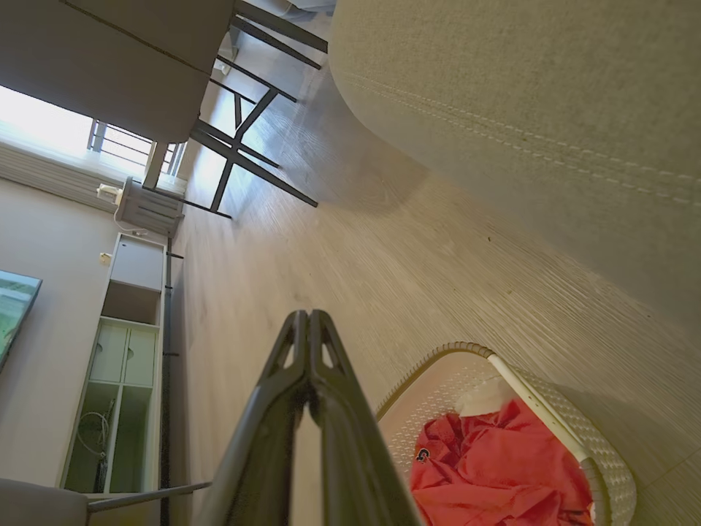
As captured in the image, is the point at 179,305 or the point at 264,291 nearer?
the point at 264,291

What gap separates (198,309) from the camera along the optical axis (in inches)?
79.33

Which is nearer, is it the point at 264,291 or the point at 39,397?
the point at 264,291

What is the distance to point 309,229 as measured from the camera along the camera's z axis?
44.36 inches

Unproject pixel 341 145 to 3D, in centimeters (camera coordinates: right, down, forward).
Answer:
(-2.9, -35.0, 108.3)

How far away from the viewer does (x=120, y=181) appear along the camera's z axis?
323.6 cm

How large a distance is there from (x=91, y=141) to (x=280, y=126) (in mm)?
2648

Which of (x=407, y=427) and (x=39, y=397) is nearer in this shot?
(x=407, y=427)

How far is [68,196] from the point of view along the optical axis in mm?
3183

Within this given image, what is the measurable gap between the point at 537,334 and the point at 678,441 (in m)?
0.169

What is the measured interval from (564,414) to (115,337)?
2.043 m

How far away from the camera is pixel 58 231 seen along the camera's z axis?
111.11 inches

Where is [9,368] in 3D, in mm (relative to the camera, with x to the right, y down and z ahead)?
(-1963, 615, 1844)

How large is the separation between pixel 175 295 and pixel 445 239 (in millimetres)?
2551

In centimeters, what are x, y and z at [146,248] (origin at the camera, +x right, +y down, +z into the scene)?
(-150.4, -10.6, 251.5)

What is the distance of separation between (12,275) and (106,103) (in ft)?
7.865

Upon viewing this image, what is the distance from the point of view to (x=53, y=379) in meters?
1.918

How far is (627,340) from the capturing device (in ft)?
1.407

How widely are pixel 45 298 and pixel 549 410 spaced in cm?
301.8

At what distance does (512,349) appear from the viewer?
0.526m

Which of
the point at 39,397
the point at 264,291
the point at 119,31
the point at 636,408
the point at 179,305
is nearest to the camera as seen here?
the point at 636,408

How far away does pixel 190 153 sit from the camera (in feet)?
10.953

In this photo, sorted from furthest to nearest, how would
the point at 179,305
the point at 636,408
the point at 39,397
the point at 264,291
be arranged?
the point at 179,305
the point at 39,397
the point at 264,291
the point at 636,408
